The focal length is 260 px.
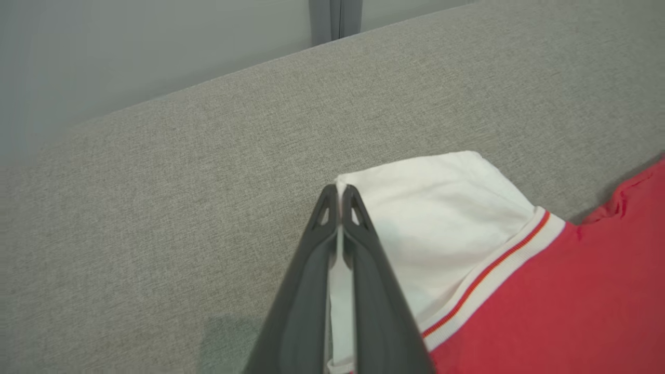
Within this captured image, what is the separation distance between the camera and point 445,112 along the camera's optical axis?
19.8cm

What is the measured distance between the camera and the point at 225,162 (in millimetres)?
183

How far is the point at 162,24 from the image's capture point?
38.7 centimetres

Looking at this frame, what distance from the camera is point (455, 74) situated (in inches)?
8.43

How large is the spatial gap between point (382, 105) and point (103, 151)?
0.223m

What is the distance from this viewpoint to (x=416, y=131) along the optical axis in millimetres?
191

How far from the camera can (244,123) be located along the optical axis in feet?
0.645

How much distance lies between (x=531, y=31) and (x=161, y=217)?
0.363 m

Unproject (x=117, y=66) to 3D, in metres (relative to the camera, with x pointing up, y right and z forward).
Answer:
(0.190, -0.366, 0.413)

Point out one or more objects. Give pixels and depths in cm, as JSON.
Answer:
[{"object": "white sleeve", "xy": [441, 208], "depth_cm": 14.4}, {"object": "plain pale grey wall", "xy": [103, 52], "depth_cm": 38.5}]

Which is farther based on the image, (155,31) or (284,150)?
(155,31)

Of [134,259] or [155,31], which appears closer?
[134,259]

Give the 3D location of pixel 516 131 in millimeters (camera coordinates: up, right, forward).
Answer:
(36, 143, 192)

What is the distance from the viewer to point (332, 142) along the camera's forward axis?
18.9 centimetres

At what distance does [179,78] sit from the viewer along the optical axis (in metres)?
0.477

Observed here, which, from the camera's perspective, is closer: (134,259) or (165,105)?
(134,259)

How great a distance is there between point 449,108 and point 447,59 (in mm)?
56

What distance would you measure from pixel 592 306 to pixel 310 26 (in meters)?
0.550
